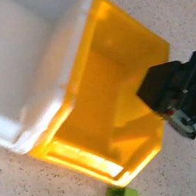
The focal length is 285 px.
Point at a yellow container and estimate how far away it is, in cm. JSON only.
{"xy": [102, 162], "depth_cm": 29.4}
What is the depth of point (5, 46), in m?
0.327
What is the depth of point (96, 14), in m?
0.303
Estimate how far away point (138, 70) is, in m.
0.373
